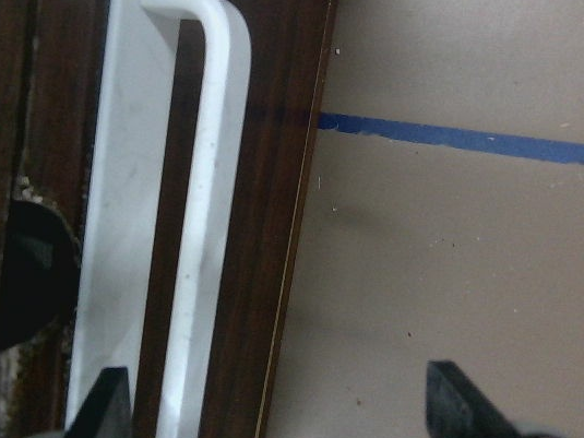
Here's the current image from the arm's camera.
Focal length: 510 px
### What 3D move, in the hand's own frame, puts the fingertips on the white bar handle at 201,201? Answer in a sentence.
Getting the fingertips onto the white bar handle at 201,201 requires moving 21 mm left, 58 mm up and 19 mm back.

